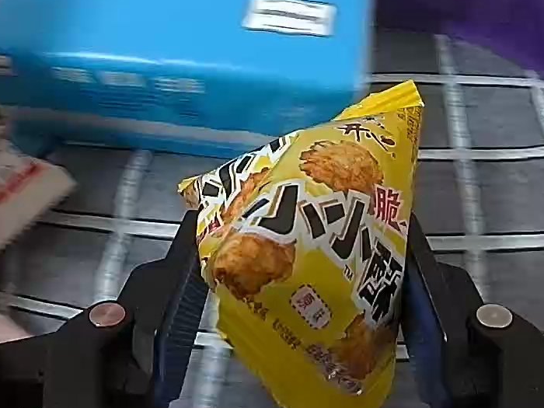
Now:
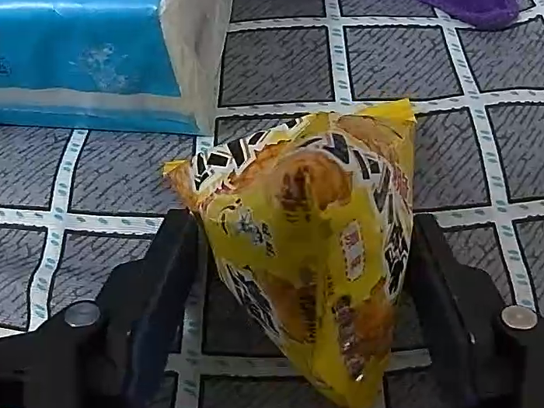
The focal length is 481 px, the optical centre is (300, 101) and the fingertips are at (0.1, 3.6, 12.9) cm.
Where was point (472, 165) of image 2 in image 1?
out of view
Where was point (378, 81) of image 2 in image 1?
[485, 132]
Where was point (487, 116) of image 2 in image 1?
out of view
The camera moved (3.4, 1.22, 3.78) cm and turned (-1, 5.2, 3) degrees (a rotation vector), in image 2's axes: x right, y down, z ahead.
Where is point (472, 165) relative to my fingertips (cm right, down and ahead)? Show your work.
Match in image 1: out of view, so can't triangulate
Depth ≈ 13.5 cm
Right of the camera ≈ 5.1 cm
Down from the camera ≈ 1.9 cm
From the fingertips = (right, down, depth) − fingertips = (5.1, 1.9, 13.5) − (0.1, 3.6, 12.9) = (5.0, -1.7, 0.6) cm
Between the fingers? maybe
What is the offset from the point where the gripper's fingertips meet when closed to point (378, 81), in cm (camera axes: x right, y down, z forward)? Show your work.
Match in image 1: (485, 132)
Lens distortion: too large to triangulate
Depth ≈ 15.6 cm
Right of the camera = (x − centre x) × depth ÷ focal length = (378 − 300) × 15.6 ÷ 481 = 2.5 cm
Down from the camera = (y − centre y) × depth ÷ focal length = (81 − 101) × 15.6 ÷ 481 = -0.6 cm
From the fingertips = (right, down, depth) − fingertips = (2.5, -0.6, 15.6) − (0.1, 3.6, 12.9) = (2.4, -4.2, 2.7) cm
Between the fingers? no
